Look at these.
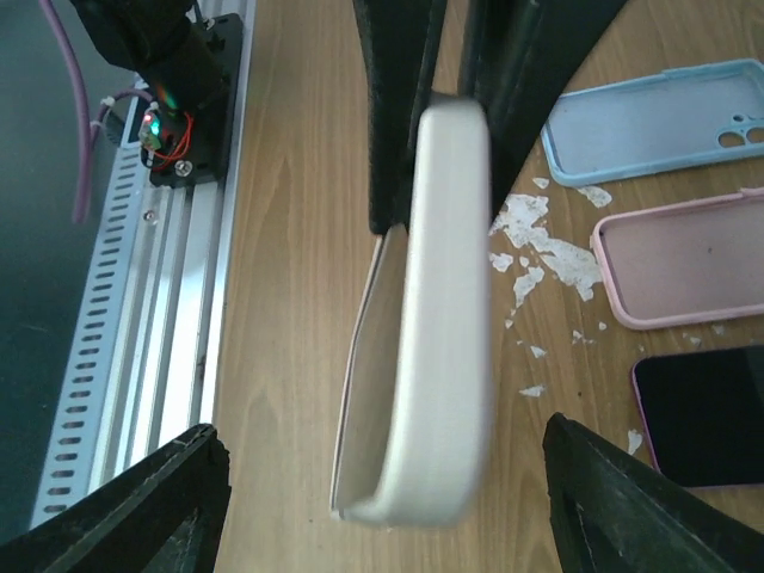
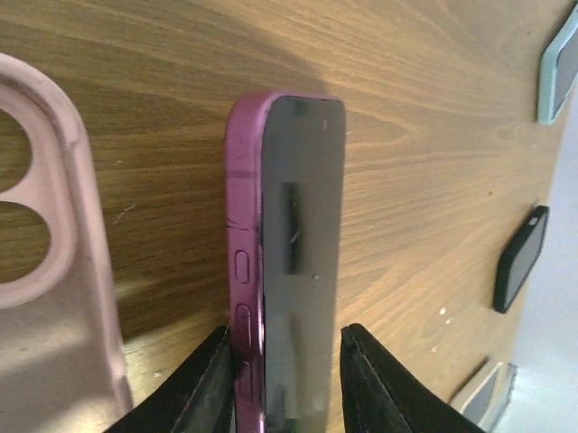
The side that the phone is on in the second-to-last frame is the right.
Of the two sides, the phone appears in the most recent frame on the right.
